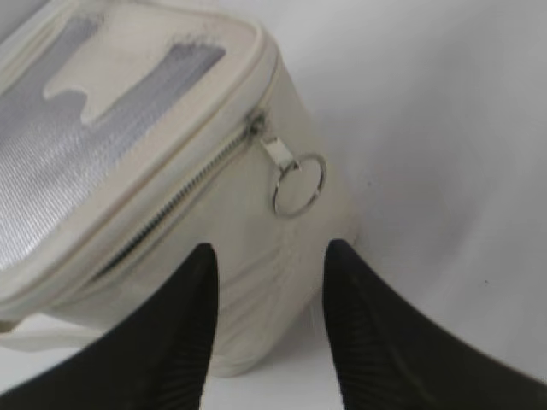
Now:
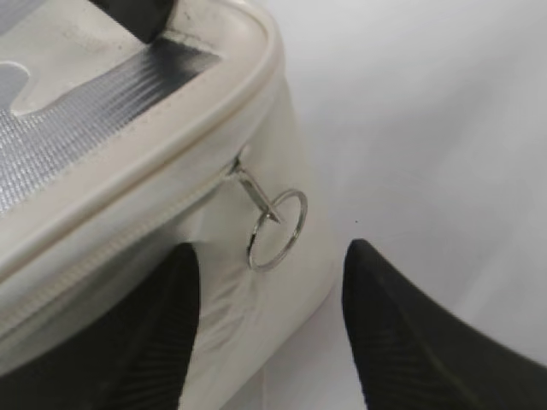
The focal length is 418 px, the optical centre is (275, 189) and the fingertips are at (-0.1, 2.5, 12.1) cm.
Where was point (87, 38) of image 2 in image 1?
[126, 53]
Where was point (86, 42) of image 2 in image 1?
[125, 57]
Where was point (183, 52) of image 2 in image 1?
[196, 53]
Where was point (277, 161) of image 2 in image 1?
[291, 130]
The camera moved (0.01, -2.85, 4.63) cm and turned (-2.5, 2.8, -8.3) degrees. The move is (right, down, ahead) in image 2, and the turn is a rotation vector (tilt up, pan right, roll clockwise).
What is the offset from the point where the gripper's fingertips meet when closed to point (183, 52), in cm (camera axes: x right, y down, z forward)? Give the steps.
Match in image 1: (196, 53)
Lens distortion: small
With the camera's turn undone = (196, 53) rotated by (2.5, -2.8, 8.3) degrees = (196, 19)
Parallax in y = 19 − 52 = -33 px
Pixels from centre = 19 − 189 = -170 px
Depth = (focal length × move down − pixels from centre × move ahead) / parallax = (418 × (-2.85) − (-170) × 4.63) / (-33) = (-1191.3 − (-787.1)) / (-33) = -404.2 / (-33) = 12.2 cm
Right of the camera = (x − centre x) × depth / focal length = (183 − 275) × 12.2 / 418 = -2.7 cm
Down from the camera = (y − centre y) × depth / focal length = (52 − 189) × 12.2 / 418 = -4.0 cm
Offset = (right, down, depth) − fingertips = (-2.7, -4.0, 12.2) − (-0.1, 2.5, 12.1) = (-2.6, -6.5, 0.1) cm
Is that point where the fingertips would close? no
